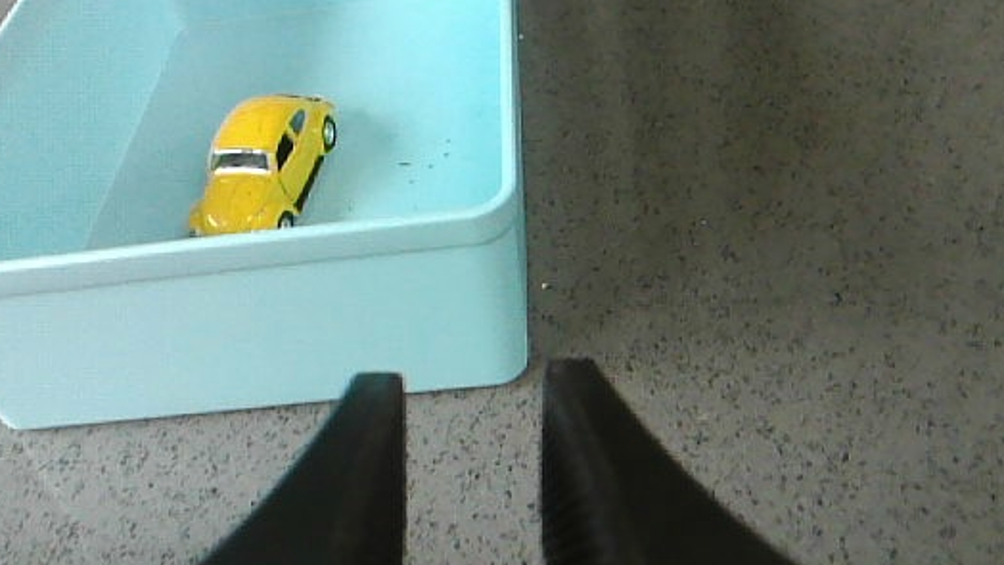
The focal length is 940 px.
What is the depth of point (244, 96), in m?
0.542
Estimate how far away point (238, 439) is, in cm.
37.1
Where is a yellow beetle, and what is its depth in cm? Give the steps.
Pixel: (273, 144)
Endpoints: (211, 152), (312, 183)
Size in the image = sqrt((312 - 211)^2 + (183 - 152)^2) = 106 px
Actual size: about 4.9 cm
Depth = focal length * actual size / size in the image = 940 * 4.9 / 106 = 43.5 cm
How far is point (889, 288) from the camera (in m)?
0.372
